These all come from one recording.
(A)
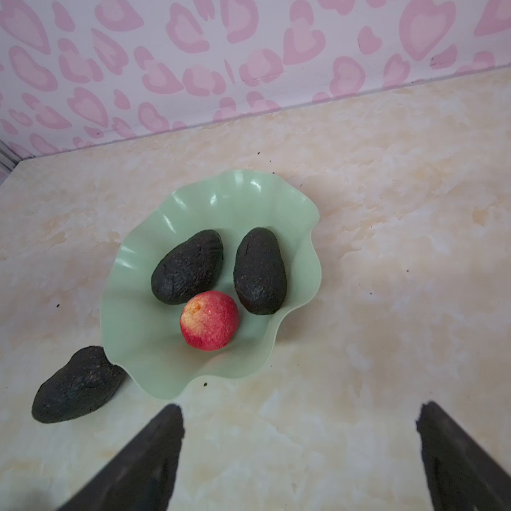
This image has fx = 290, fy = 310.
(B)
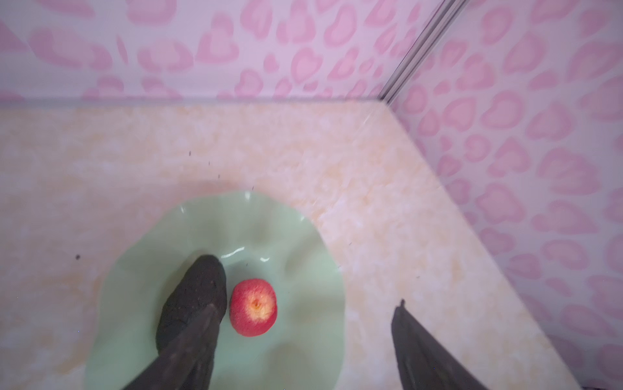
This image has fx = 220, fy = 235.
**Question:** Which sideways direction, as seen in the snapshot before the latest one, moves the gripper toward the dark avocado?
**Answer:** left

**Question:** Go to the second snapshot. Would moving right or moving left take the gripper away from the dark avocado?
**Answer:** right

